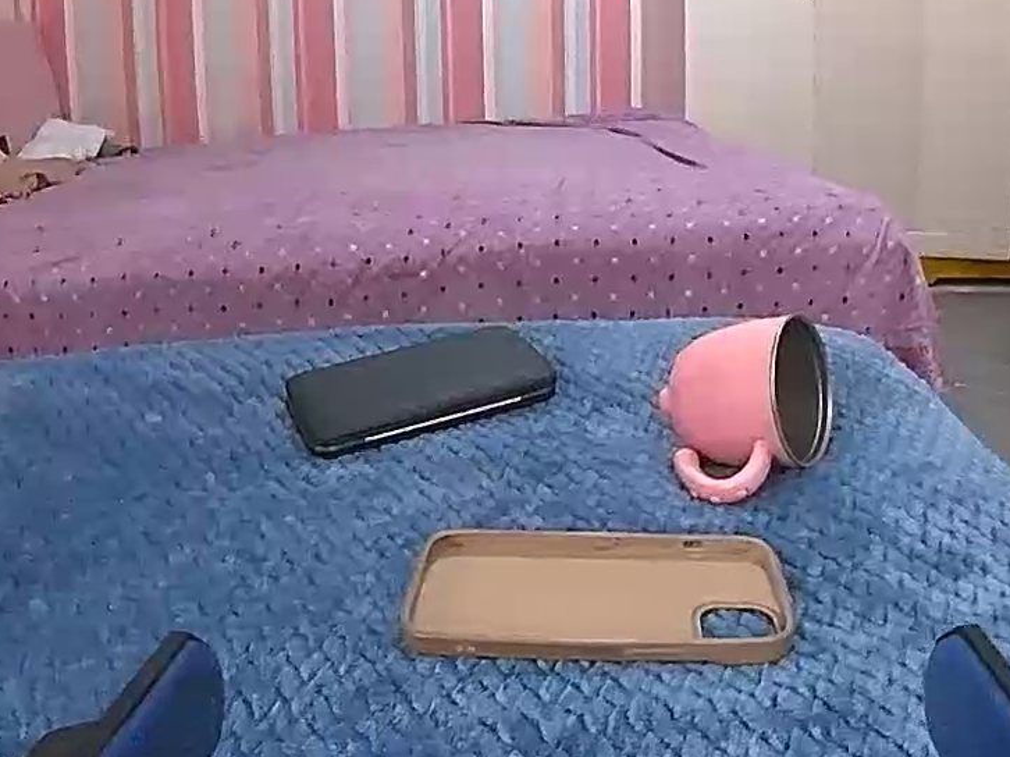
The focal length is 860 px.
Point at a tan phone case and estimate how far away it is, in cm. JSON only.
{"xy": [596, 594], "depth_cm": 33.9}
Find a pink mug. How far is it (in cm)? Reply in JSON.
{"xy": [750, 407], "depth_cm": 40.3}
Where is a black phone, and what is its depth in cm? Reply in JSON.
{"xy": [418, 386], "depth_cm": 49.3}
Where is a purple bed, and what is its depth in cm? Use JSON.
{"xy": [317, 237], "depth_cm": 111.2}
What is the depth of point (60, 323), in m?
1.05
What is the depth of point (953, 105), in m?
2.47
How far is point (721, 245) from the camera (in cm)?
113.0
